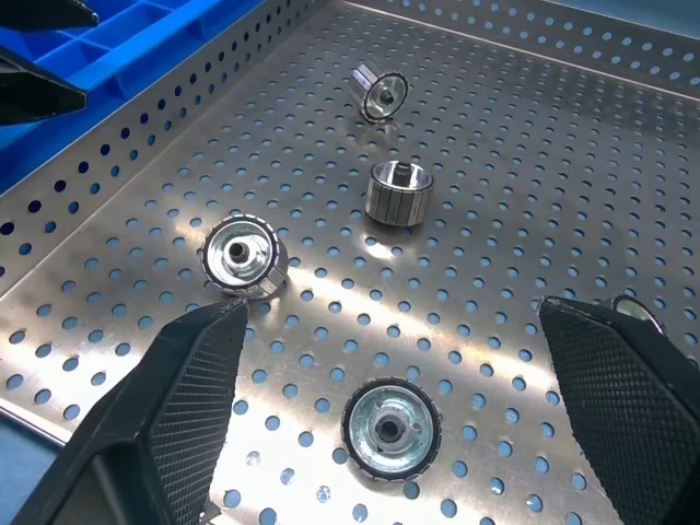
<question>Is the roller at (393, 430) more in the foreground than the spot at (377, 357)?</question>
<answer>Yes.</answer>
<question>depth from camera for the spot at (205, 331)
Give it in centimetres.</question>
<answer>7.7</answer>
<question>Distance of the spot at (27, 410) from the lens (centimetres)?</question>
<answer>18.5</answer>
<question>More than 40 centimeters between the camera and the spot at (330, 302)?</question>
<answer>No.</answer>
<question>i need the depth for the spot at (625, 217)
Give it in centimetres.</question>
<answer>28.5</answer>
<question>How far into the scene is the spot at (191, 194), counting from the camera (centimetres)?</question>
<answer>27.0</answer>
